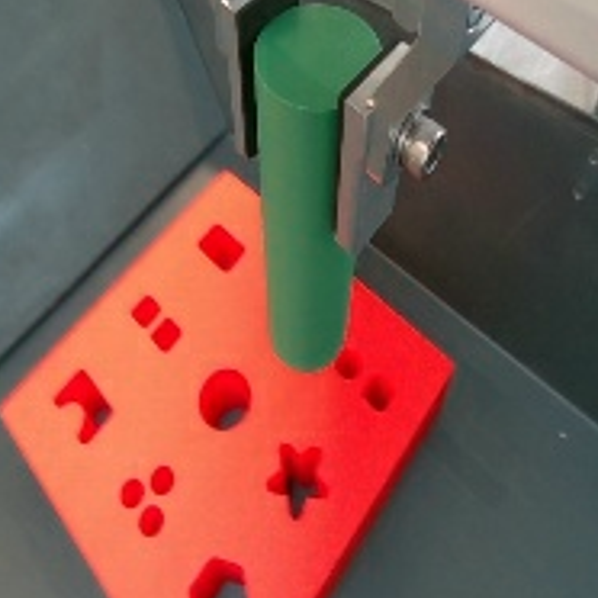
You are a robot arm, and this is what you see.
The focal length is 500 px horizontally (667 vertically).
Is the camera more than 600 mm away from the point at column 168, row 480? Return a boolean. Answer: False
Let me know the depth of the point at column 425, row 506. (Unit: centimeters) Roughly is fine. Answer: It's roughly 36 cm from the lens.
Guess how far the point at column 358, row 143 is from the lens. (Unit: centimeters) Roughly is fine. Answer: It's about 11 cm away.
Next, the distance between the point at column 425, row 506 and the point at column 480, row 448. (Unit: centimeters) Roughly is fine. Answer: I'd say 5 cm.
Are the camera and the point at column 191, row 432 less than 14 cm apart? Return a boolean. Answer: False
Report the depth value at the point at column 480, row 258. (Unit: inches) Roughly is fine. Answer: Roughly 15 in.
